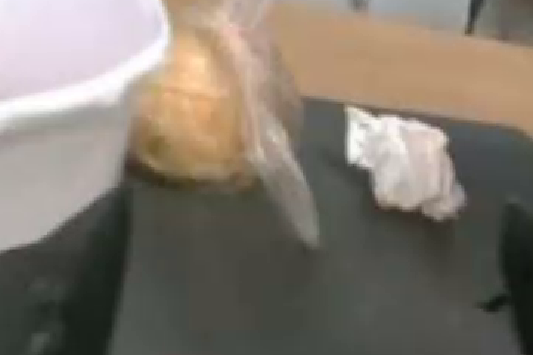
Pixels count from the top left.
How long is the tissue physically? Around 65 mm
